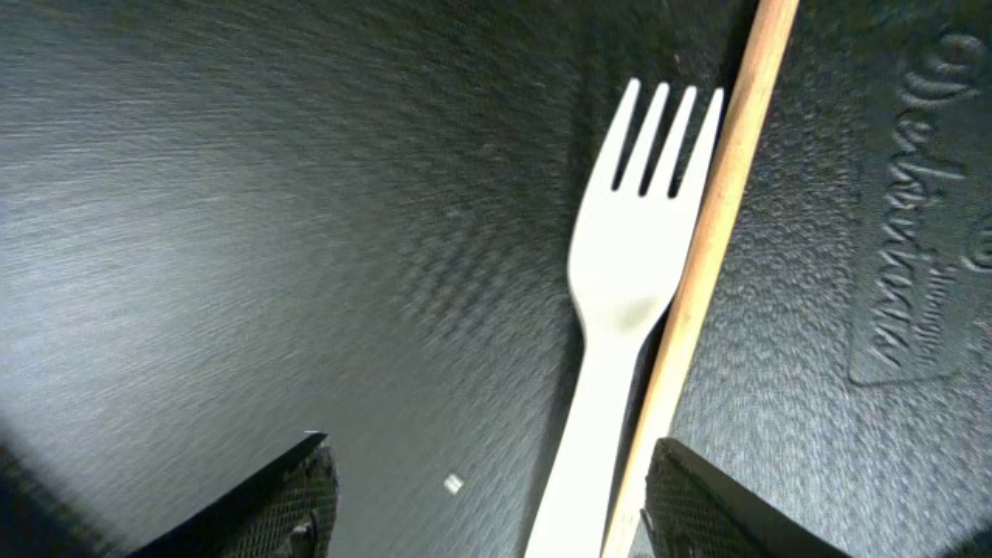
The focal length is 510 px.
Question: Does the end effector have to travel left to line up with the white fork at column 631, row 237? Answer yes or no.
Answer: No.

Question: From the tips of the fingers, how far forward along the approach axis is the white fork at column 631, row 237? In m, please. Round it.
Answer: Roughly 0.03 meters ahead of the tips.

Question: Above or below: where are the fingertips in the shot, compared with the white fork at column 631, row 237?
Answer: In the shot, the fingertips are below the white fork at column 631, row 237.

